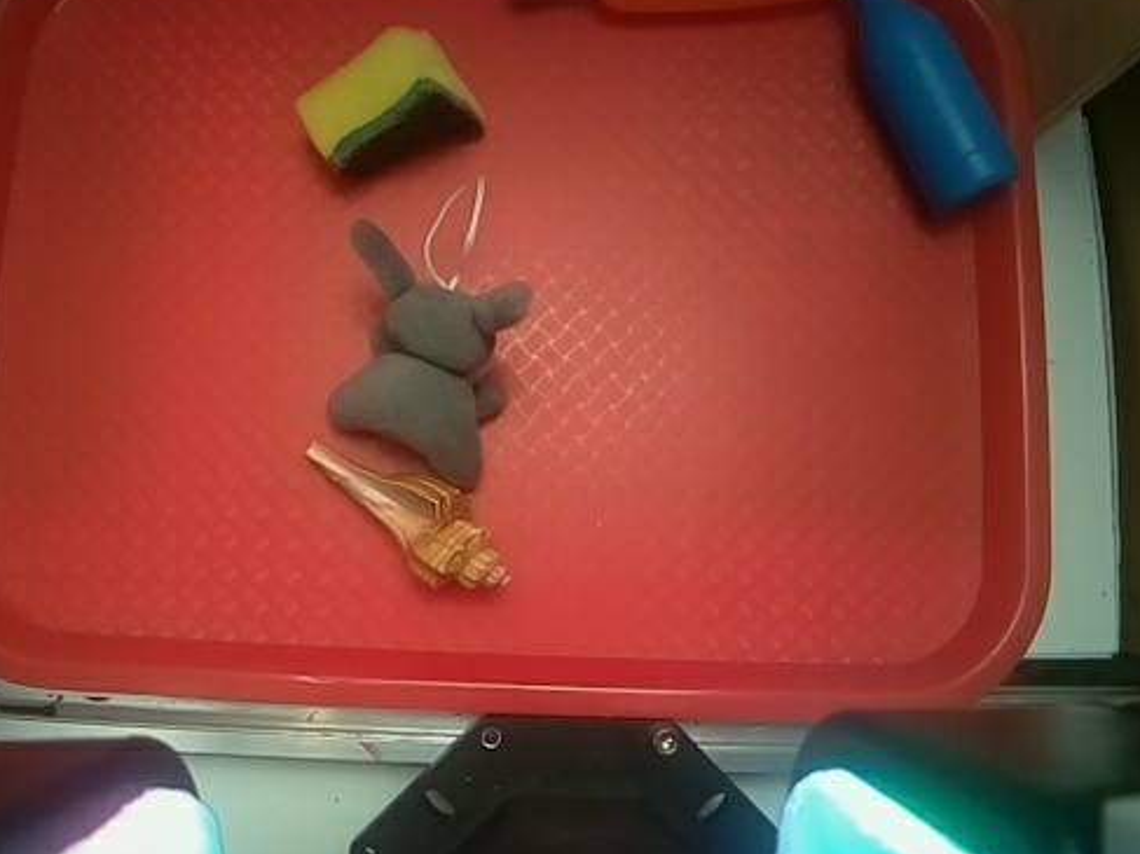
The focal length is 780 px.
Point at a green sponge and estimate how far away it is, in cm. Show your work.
Pixel: (385, 101)
Endpoints: (321, 157), (452, 70)
Size in the image = sqrt((452 - 321)^2 + (157 - 70)^2) = 157 px
Physical size ≈ 5.4 cm
Depth = focal length * physical size / size in the image = 780 * 5.4 / 157 = 26.8 cm
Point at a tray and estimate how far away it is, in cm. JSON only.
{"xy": [794, 562], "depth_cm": 27.6}
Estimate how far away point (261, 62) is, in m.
0.290
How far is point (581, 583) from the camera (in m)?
0.276
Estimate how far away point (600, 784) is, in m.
0.252
